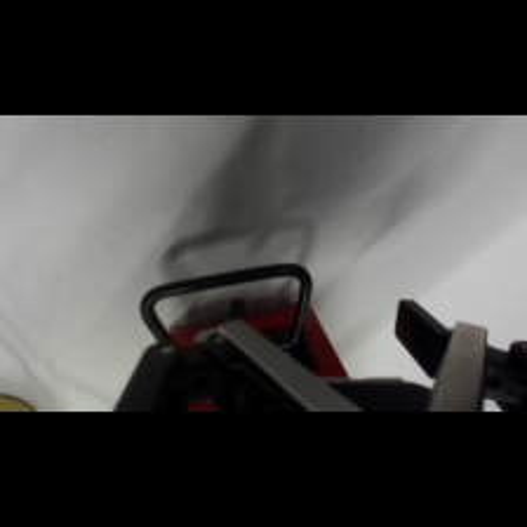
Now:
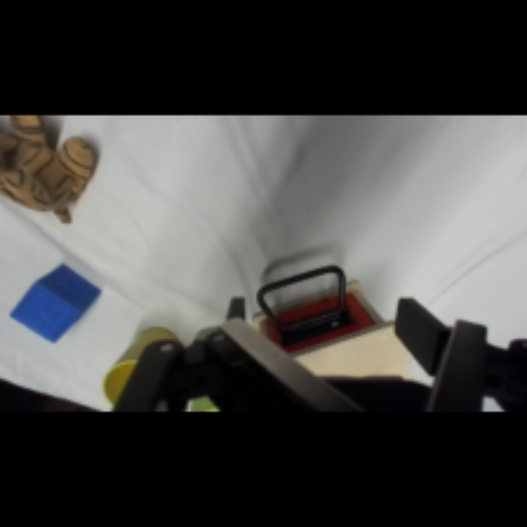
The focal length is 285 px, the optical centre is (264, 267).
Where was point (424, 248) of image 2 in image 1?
hidden
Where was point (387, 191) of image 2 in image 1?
[402, 252]
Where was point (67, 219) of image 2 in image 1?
out of view
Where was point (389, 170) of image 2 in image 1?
[415, 224]
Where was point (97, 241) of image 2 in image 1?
out of view
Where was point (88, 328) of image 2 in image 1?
out of view
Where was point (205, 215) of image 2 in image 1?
[103, 245]
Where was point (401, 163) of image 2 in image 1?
[434, 217]
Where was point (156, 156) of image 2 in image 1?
out of view
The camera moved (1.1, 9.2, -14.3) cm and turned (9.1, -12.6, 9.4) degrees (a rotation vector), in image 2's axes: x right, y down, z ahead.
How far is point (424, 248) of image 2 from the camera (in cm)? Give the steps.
Match in image 1: hidden, so can't triangulate
Depth by eye ≈ 37.7 cm
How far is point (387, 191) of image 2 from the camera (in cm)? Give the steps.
Match in image 1: (402, 252)
Lens distortion: small
Without the rotation = (402, 252) rotated by (-9.1, 12.6, -9.4) degrees = (488, 267)
Shift in x = 488 - 387 = 101 px
Pixels from centre = 488 - 264 = 224 px
Depth = (focal length × move right - pixels from centre × move ahead) / shift = (285 × 1.1 - 224 × (-14.3)) / 101 = (313.5 - (-3203.2)) / 101 = 3516.7 / 101 = 34.8 cm
